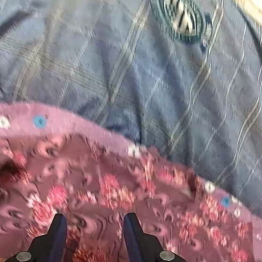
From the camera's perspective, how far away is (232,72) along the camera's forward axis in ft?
0.934

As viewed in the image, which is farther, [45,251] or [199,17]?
[199,17]

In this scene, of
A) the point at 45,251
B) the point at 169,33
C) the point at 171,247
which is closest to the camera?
the point at 45,251

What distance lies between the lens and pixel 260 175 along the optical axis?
316mm

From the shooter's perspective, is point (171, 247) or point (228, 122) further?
point (228, 122)

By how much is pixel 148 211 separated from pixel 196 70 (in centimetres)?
20.7

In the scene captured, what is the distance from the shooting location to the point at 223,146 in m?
0.296

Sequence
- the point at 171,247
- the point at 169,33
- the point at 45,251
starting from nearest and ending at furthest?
the point at 45,251
the point at 171,247
the point at 169,33

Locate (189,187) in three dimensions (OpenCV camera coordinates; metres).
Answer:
(0.096, 0.084, 0.293)

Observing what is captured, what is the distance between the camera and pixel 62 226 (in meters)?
0.090

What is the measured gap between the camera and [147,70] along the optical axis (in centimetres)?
26.4

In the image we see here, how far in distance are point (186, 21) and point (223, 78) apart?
0.102m

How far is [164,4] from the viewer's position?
0.840 feet

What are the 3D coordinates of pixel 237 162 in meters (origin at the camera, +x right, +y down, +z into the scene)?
(0.188, 0.046, 0.304)

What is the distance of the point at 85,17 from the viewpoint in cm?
24.0

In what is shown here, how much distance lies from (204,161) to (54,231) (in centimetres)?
26.3

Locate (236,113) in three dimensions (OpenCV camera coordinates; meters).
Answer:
(0.177, -0.034, 0.293)

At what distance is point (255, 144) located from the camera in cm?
30.6

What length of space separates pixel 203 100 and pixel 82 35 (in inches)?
7.63

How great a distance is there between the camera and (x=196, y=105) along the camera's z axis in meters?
0.281

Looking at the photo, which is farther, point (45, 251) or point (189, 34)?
point (189, 34)

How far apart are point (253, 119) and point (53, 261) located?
13.83 inches

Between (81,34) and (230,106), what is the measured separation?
24.4cm
